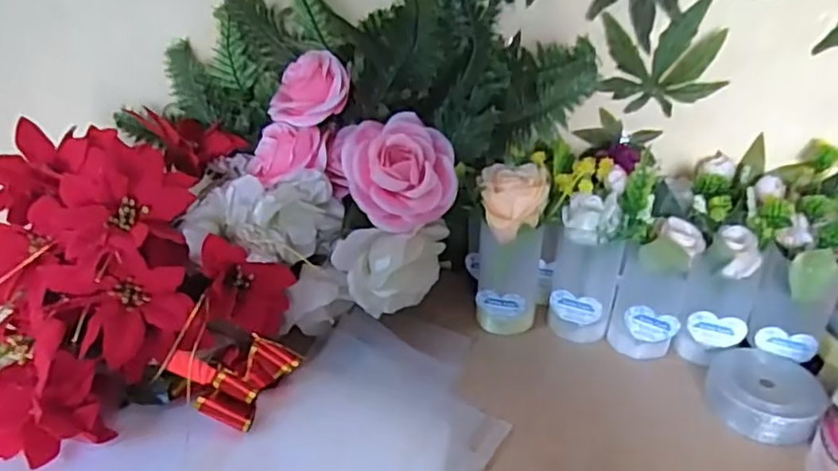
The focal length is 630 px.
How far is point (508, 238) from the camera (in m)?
0.532
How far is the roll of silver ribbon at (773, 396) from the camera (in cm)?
50.0
